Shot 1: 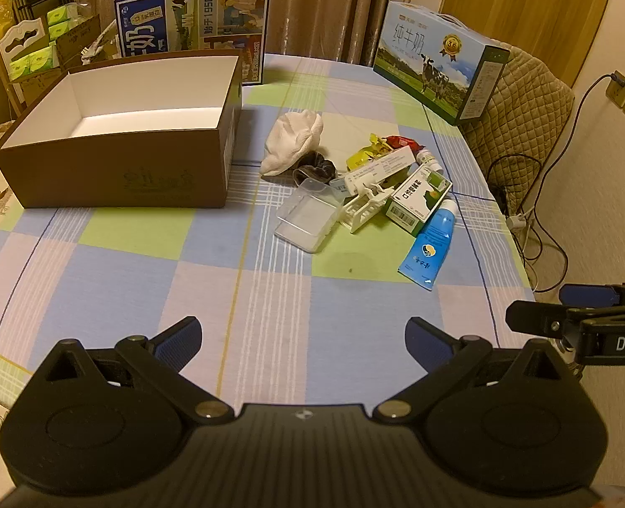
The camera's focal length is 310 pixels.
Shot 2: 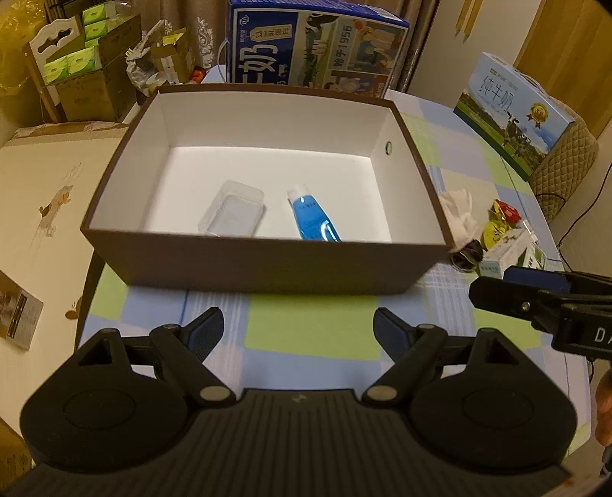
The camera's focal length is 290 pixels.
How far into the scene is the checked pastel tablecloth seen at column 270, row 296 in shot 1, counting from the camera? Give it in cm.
31.0 cm
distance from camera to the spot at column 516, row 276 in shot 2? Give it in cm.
17.1 cm
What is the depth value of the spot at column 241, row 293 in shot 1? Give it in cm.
30.8 cm
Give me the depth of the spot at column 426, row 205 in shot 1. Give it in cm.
37.7 cm
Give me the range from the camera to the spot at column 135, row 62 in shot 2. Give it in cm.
76.9 cm
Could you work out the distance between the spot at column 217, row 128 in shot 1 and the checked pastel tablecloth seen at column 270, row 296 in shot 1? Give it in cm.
17.5 cm
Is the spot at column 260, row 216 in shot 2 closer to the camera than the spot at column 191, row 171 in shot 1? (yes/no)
no
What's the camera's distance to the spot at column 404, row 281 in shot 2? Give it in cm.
29.5 cm
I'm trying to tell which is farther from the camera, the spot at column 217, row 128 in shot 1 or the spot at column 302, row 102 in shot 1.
the spot at column 302, row 102 in shot 1
